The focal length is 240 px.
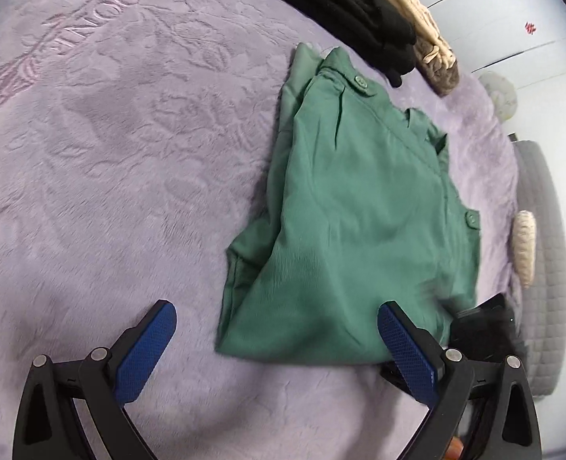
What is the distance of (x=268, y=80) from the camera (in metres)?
0.172

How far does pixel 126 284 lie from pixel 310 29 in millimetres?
330

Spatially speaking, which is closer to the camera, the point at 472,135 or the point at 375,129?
the point at 375,129

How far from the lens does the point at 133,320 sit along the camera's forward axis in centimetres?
9.9

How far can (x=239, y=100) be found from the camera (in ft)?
0.505

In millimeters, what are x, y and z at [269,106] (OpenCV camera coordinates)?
(-10, -93, 169)

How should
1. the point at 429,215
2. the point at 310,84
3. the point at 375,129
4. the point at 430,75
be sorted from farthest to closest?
the point at 430,75 > the point at 429,215 > the point at 375,129 > the point at 310,84

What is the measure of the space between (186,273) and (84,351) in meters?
0.073

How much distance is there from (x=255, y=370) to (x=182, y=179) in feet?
0.396

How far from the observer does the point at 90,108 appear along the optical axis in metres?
0.096

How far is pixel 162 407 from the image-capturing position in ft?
0.312

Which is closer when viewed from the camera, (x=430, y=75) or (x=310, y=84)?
(x=310, y=84)

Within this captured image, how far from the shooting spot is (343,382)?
0.550 feet

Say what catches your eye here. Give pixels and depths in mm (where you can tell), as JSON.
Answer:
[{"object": "grey quilted cushion", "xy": [543, 239]}, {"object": "folded green garment", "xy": [358, 214], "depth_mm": 185}, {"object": "lilac plush bedspread", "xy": [95, 167], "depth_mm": 98}]

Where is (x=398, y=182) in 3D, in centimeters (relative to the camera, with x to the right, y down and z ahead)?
(11.9, -4.9, 22.9)

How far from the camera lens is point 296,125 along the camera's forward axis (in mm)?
152

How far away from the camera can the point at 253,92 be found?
161 mm

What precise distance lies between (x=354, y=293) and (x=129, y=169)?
0.168 m
